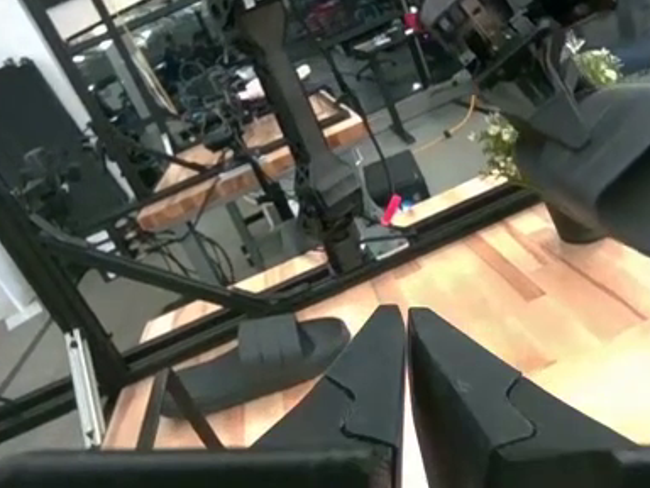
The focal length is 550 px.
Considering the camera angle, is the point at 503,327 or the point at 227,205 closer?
the point at 503,327

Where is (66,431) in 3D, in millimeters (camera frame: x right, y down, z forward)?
(-341, 248, 760)

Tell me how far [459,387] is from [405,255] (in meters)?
0.724

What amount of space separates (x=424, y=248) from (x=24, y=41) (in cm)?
399.9

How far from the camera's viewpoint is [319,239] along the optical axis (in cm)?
77.0

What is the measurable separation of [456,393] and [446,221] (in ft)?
2.527

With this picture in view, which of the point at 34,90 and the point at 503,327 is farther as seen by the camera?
the point at 34,90

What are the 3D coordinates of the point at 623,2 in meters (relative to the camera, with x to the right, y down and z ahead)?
(1.618, -1.307, 2.840)

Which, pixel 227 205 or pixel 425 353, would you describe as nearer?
pixel 425 353

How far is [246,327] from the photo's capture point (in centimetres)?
66.7

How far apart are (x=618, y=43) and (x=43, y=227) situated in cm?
321.2

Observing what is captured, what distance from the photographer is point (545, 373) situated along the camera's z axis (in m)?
0.426

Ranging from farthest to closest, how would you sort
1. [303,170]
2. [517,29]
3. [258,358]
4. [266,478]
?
[303,170]
[258,358]
[517,29]
[266,478]

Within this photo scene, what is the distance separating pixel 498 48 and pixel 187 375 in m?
0.524

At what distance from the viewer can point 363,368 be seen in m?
0.078

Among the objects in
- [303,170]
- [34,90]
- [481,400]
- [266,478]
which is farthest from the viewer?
[34,90]

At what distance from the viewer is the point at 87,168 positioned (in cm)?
211.1

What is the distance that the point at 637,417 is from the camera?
0.359m

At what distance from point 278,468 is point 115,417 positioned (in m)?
0.774

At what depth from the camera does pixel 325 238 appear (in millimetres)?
767

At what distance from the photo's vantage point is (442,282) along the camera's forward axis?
699mm

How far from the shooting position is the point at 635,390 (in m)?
0.378

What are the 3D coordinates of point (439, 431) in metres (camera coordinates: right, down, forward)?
(0.017, 0.028, 0.081)
